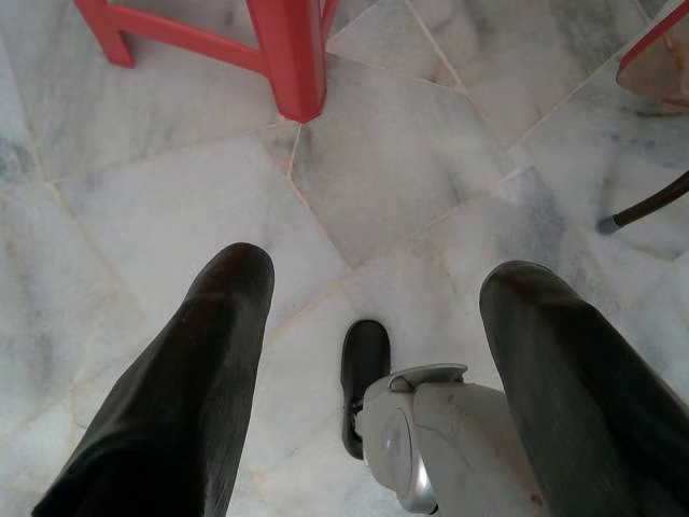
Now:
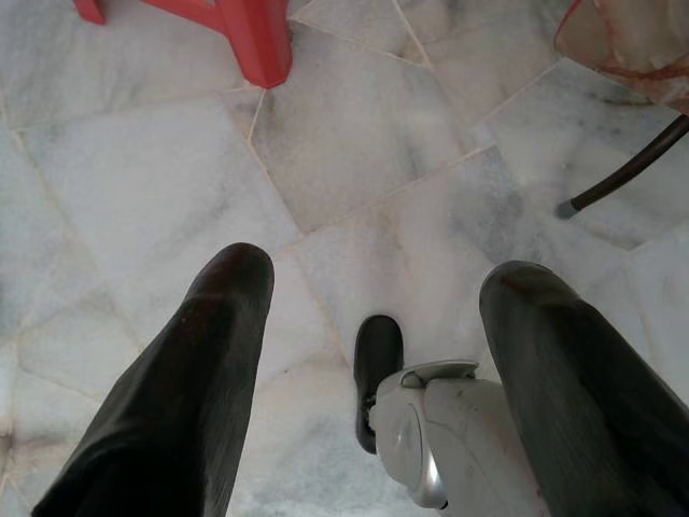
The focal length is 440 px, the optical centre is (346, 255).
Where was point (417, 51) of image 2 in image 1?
[449, 75]
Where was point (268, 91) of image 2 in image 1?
[304, 125]
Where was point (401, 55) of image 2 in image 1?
[433, 80]
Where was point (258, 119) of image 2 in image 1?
[297, 154]
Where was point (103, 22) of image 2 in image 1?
[133, 65]
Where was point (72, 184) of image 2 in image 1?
[113, 233]
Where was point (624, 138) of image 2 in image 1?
[659, 149]
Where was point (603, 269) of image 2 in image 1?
[647, 282]
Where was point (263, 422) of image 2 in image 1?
[324, 460]
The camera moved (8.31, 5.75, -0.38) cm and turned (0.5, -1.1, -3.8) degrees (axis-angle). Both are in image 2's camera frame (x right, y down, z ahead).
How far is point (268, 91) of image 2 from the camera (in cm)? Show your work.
Match in image 1: (304, 125)
Lens distortion: small
Corrected for the turn = (304, 125) rotated by (-0.5, 1.1, 3.8) degrees = (321, 127)
Disparity in x = 321 - 268 = 53 px
Pixels from centre = 321 - 346 = -25 px
Depth = (focal length * move right - pixels from centre * move ahead) / disparity = (440 * 8.31 - (-25) * (-0.38)) / 53 = (3656.4 - 9.5) / 53 = 3646.9 / 53 = 68.8 cm
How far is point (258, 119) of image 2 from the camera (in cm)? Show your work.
Match in image 1: (297, 154)
Lens distortion: small
Corrected for the turn = (297, 154) rotated by (-0.5, 1.1, 3.8) degrees = (312, 155)
Disparity in x = 312 - 258 = 54 px
Pixels from centre = 312 - 346 = -34 px
Depth = (focal length * move right - pixels from centre * move ahead) / disparity = (440 * 8.31 - (-34) * (-0.38)) / 54 = (3656.4 - 12.92) / 54 = 3643.48 / 54 = 67.5 cm
